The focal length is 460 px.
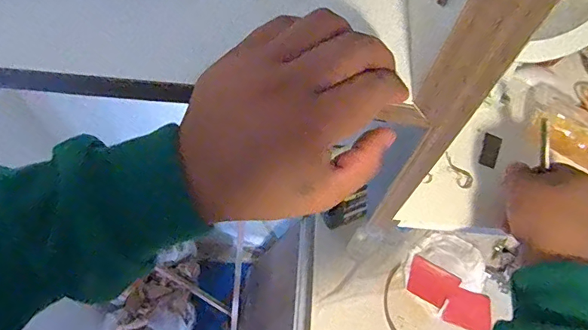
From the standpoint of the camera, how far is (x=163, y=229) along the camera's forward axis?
0.274 metres

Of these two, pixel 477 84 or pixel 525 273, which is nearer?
pixel 477 84

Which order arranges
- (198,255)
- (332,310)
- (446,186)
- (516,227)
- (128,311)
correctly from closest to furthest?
(516,227) < (446,186) < (332,310) < (128,311) < (198,255)

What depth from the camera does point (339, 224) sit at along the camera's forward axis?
105.6 cm

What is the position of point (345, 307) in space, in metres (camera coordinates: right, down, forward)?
(0.115, 0.317, 1.016)

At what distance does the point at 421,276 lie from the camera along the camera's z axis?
1.047 metres

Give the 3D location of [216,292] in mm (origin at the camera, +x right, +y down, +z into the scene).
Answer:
(-297, 491, 1757)

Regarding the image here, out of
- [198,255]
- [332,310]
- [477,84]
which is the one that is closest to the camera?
[477,84]

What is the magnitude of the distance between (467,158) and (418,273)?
25.00 inches

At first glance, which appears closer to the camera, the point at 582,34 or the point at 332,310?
the point at 582,34

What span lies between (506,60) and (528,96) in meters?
0.339

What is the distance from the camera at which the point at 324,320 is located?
1.009 m

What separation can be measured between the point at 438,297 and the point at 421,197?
64.0 cm

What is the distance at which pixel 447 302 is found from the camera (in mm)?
1003

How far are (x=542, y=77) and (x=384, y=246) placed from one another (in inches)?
24.05

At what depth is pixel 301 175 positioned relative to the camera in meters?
0.231

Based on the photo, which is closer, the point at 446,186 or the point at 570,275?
the point at 570,275

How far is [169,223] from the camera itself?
0.903 feet

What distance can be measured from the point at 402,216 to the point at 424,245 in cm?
67.2

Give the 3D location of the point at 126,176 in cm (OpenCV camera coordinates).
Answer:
(-9.8, 0.7, 26.7)

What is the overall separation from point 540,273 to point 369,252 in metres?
0.720

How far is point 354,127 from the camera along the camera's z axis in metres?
0.226

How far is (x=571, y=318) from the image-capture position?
315 mm
